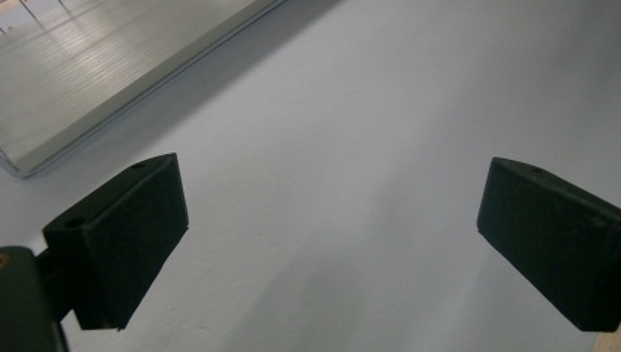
the spot at (x=170, y=63) depth estimate:
219 mm
the mat seen at (x=352, y=110) depth estimate:
197 mm
the spot at (x=8, y=211) depth estimate:
176 mm
the spot at (x=365, y=299) depth estimate:
135 mm
